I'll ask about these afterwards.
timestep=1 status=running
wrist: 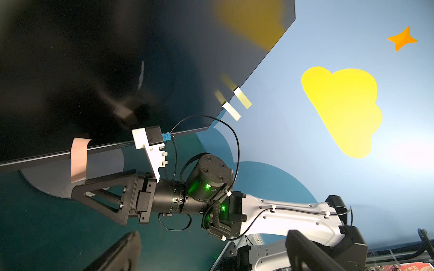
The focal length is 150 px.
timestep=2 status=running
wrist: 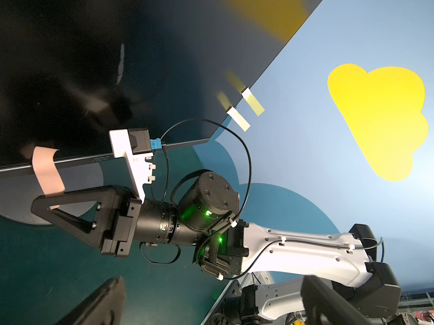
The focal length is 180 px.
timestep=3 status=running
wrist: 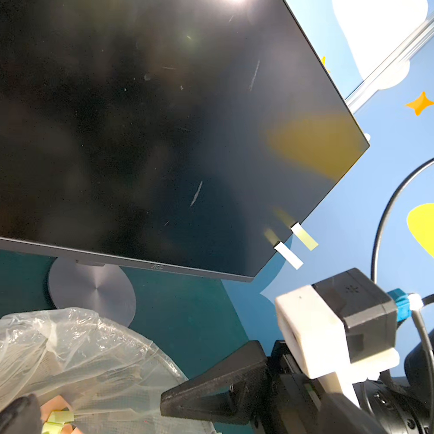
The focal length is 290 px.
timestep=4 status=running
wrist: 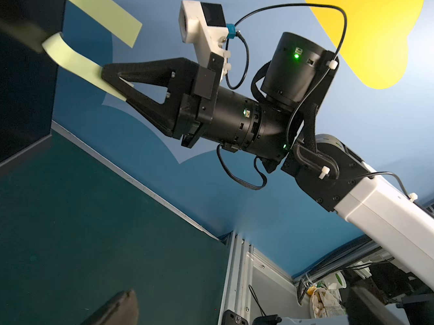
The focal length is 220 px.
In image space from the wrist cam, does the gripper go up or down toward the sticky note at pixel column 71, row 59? up
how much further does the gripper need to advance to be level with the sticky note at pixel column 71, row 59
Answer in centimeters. 14.3
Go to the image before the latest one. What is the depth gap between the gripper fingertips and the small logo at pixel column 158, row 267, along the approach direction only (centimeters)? 34.6
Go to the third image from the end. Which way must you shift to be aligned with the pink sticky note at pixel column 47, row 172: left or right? left
